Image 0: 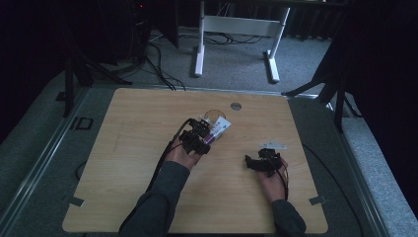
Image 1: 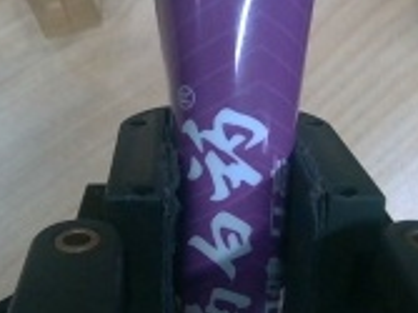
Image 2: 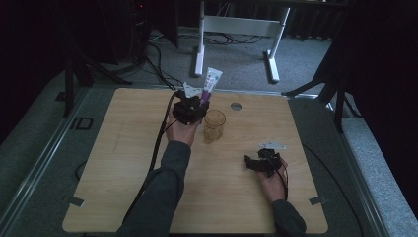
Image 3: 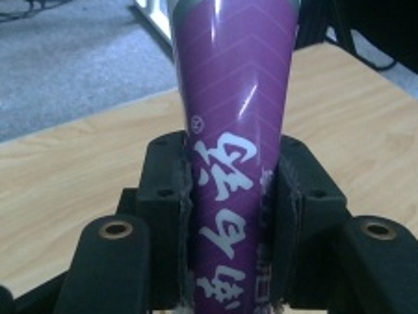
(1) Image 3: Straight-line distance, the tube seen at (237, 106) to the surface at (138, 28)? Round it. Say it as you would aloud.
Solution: one hundred seventy-nine centimetres
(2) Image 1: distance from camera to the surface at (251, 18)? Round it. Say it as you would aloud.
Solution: eight centimetres
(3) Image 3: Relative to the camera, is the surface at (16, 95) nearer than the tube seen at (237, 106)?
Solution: no
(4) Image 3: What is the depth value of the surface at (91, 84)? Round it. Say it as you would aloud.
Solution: one hundred forty-six centimetres
